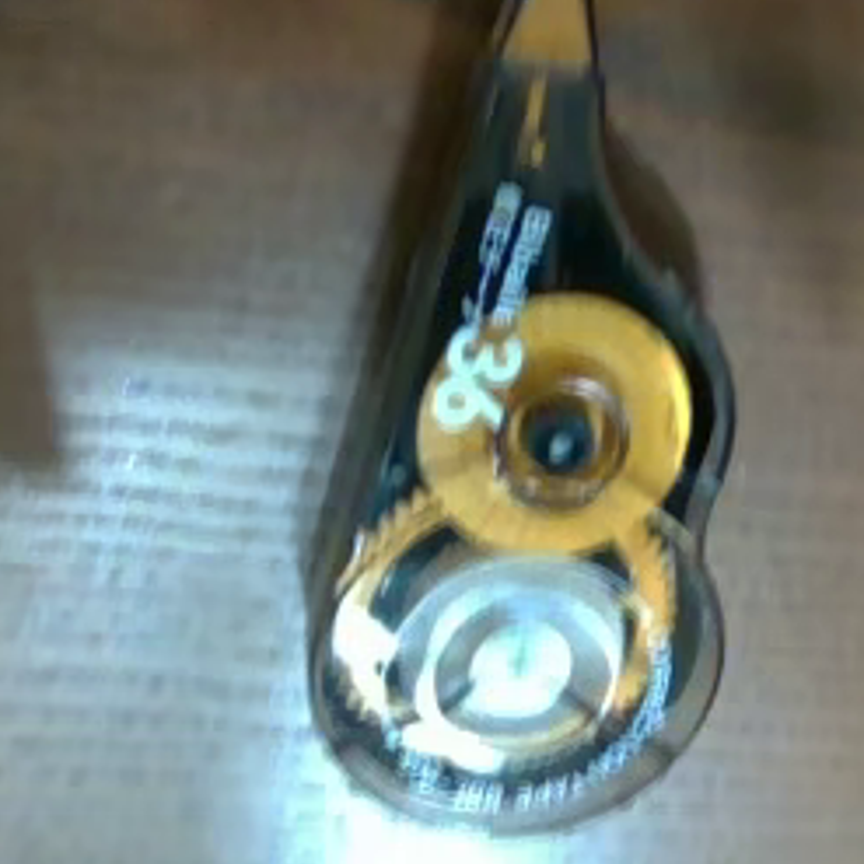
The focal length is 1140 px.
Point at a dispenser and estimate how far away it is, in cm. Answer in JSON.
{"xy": [522, 536], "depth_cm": 12.0}
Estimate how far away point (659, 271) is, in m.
0.11
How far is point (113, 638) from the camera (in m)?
0.14
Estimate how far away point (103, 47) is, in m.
0.11
